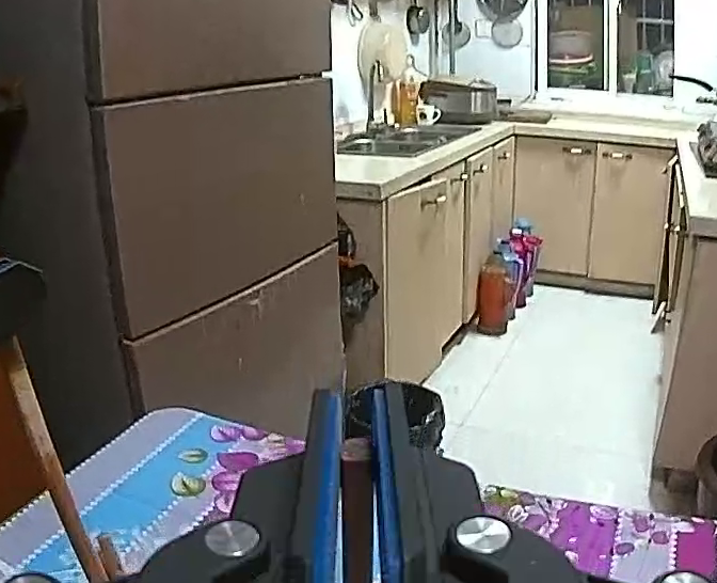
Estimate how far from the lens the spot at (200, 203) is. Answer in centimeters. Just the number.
99.9
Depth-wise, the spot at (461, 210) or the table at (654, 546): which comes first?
table at (654, 546)
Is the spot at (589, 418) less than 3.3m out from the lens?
yes
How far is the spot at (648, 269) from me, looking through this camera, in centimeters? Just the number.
287.6
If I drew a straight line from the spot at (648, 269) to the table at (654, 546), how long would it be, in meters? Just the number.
2.594
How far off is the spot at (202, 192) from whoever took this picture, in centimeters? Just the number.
100.0
